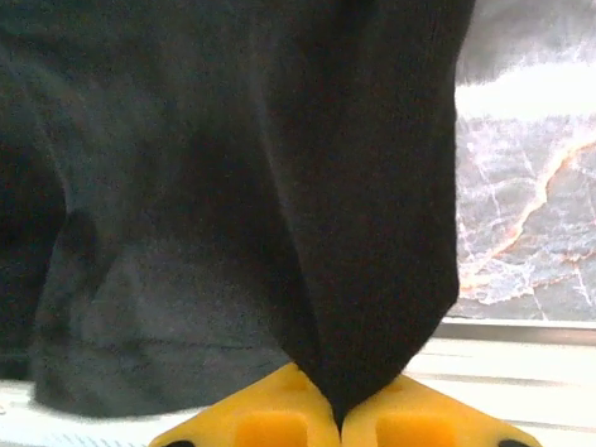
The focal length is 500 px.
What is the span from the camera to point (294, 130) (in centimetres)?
13.1

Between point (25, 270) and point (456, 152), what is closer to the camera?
point (456, 152)

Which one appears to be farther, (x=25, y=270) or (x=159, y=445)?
(x=25, y=270)

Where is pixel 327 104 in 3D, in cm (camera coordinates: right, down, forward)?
(0.8, -3.1, 12.6)

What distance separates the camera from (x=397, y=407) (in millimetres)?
72

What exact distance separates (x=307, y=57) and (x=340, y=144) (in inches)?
0.93

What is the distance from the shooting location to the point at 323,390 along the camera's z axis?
0.259ft

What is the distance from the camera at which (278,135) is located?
5.26 inches

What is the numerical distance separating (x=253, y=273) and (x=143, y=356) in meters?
0.07

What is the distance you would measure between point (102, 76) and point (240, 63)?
4.5 centimetres

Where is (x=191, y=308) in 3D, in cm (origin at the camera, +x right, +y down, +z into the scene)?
(-3.6, 2.9, 17.5)

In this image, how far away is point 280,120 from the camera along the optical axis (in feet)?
0.43

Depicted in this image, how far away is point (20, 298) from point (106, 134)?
3.78 inches

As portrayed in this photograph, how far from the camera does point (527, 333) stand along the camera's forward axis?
0.17 metres

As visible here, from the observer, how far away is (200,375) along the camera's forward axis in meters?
0.20

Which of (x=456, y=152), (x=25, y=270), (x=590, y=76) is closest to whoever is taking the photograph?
(x=590, y=76)

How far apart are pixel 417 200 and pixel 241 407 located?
3.02 inches

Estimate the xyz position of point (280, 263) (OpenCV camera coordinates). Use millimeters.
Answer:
(-5, 12, 155)

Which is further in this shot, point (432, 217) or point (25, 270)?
point (25, 270)

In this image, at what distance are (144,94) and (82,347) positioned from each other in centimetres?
11.2

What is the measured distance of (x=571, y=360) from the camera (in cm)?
17.7

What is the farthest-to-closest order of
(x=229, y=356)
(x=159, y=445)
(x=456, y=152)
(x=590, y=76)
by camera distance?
(x=229, y=356)
(x=456, y=152)
(x=590, y=76)
(x=159, y=445)

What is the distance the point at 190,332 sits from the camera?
18.2cm
